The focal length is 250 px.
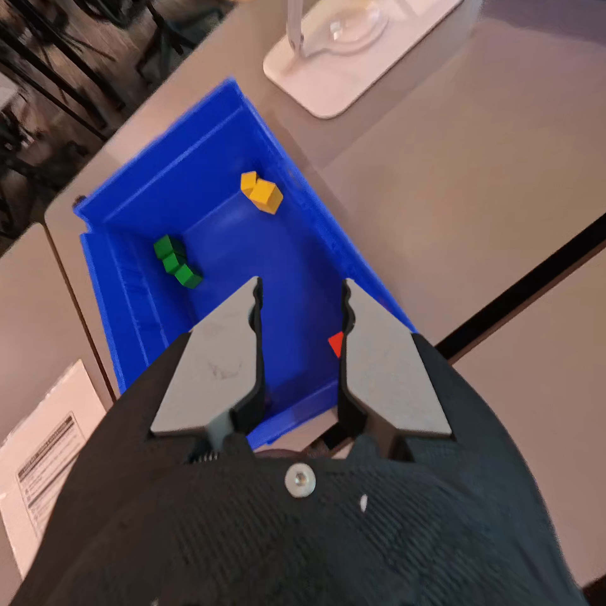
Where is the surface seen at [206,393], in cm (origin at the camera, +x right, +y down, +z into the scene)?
(-2.7, 2.5, 7.1)

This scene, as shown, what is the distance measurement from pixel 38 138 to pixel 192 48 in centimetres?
151.2

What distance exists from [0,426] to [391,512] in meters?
0.598

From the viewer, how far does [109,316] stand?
0.223 m

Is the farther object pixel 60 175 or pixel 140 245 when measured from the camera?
pixel 60 175

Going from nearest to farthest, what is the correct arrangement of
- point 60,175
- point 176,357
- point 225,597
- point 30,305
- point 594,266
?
point 225,597
point 176,357
point 594,266
point 30,305
point 60,175

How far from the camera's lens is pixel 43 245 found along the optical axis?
43.8 cm

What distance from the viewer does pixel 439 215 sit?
0.833 ft

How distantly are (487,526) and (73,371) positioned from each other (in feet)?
1.577

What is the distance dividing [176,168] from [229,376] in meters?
0.281

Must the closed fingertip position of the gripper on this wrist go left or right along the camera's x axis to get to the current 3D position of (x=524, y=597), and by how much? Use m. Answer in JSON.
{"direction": "right", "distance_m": 0.033}

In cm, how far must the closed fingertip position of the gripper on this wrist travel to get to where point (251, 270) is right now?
16.6

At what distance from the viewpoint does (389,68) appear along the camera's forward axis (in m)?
0.304

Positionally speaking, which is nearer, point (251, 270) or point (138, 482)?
point (138, 482)

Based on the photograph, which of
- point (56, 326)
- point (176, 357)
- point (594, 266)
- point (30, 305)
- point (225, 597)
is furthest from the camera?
point (30, 305)

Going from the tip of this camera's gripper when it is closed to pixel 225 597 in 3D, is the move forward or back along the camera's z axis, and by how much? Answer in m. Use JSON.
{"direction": "back", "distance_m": 0.115}

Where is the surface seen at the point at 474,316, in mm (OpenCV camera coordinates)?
(155, 12, 230)

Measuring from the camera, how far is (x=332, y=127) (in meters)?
0.312

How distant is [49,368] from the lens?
0.375 m

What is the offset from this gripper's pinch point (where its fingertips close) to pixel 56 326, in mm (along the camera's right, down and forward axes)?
(-376, 51, 236)

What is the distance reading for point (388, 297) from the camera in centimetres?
15.9

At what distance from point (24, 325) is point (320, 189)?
0.514 m

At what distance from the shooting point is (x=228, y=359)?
0.081 m

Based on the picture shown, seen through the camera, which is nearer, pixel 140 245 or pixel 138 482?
pixel 138 482

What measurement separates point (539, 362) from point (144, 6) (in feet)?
6.677

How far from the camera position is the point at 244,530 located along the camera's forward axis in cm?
4.3

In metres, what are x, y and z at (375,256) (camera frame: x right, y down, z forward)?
(0.075, -0.048, 0.266)
